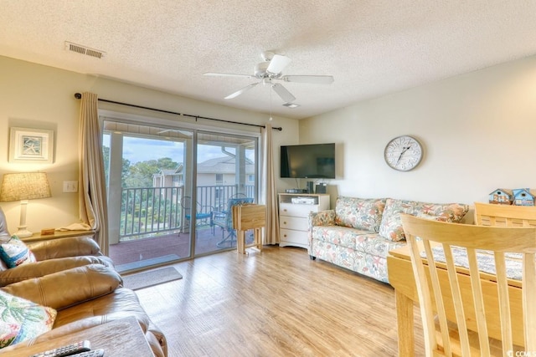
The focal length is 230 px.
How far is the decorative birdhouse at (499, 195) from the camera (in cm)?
241.4
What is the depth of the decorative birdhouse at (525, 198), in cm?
228.3
